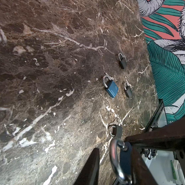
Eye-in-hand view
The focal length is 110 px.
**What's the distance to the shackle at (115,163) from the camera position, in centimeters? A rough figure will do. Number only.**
8

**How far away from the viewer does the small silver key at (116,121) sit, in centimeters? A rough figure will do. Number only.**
33

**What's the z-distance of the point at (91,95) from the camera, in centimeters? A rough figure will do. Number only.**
28

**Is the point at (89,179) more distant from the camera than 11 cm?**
No.

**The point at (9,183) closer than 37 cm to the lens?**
Yes.

